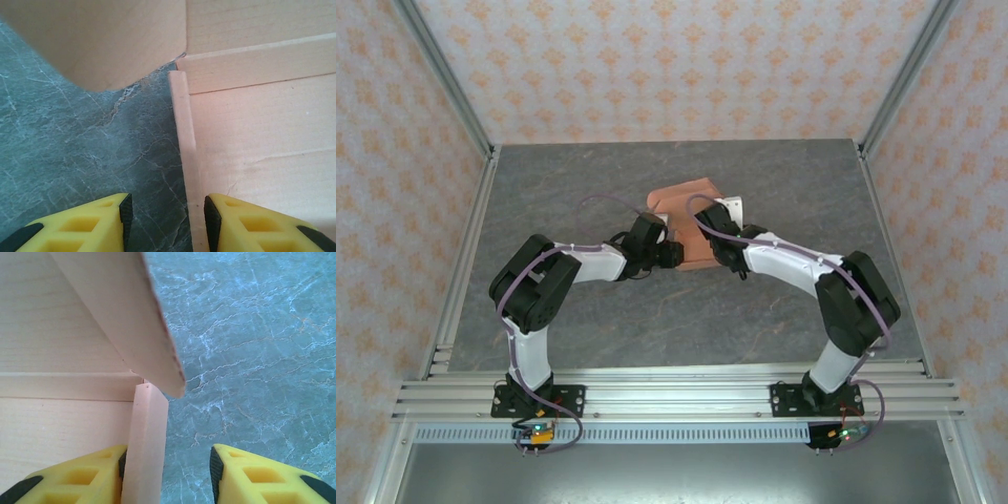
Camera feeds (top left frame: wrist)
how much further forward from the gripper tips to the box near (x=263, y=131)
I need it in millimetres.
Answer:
41 mm along the approach axis.
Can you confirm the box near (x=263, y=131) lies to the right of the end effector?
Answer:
yes
